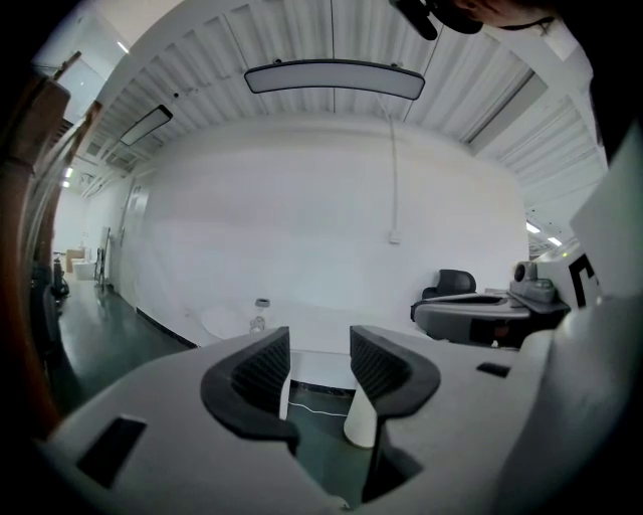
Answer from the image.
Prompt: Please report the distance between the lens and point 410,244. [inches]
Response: 42.8 inches

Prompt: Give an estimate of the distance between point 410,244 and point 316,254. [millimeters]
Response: 745 millimeters

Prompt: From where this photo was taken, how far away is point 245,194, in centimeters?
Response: 127.0 centimeters

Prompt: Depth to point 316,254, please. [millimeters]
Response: 1155 millimeters

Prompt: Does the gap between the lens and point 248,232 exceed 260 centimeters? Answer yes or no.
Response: no

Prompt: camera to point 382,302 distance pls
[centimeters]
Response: 107.9 centimeters

